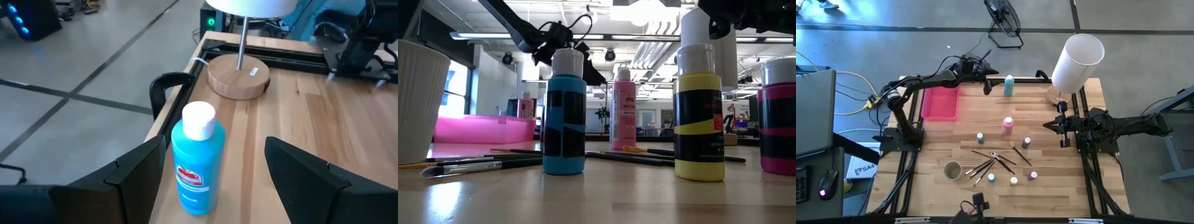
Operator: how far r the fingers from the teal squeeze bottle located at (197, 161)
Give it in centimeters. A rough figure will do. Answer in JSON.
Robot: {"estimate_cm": 7}
